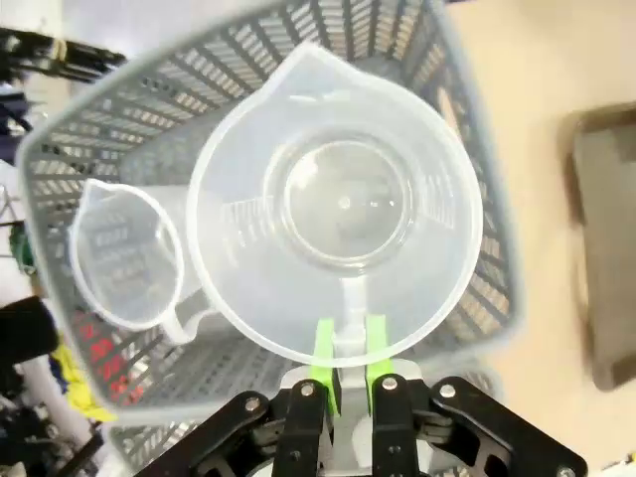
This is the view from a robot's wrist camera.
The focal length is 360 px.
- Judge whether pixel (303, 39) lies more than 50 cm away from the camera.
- No
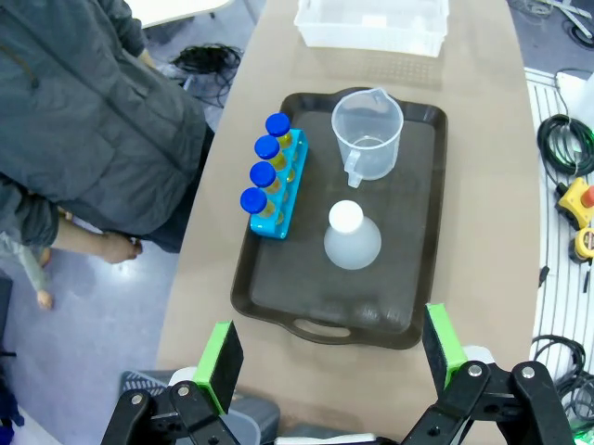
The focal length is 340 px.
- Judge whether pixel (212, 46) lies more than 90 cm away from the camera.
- Yes
